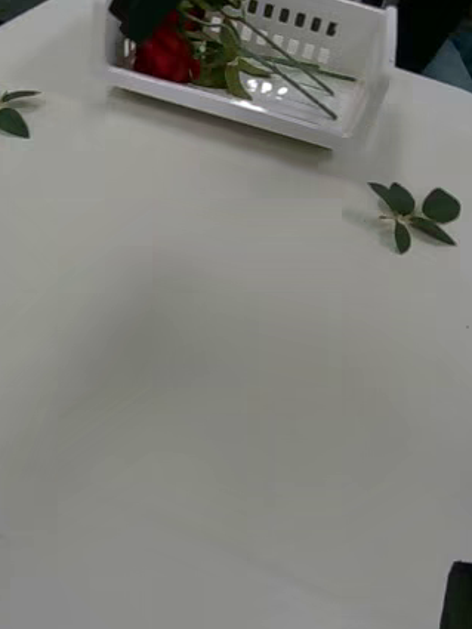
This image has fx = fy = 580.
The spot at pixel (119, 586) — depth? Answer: 0.357m
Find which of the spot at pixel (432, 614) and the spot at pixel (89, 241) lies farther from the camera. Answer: The spot at pixel (89, 241)
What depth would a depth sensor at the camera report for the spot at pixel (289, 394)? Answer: 0.479m
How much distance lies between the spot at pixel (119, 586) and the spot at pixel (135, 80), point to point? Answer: 0.581m
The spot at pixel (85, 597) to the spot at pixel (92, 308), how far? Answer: 0.231m
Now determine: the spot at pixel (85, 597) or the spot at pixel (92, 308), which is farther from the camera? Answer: The spot at pixel (92, 308)
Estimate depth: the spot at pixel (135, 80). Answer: 0.709m
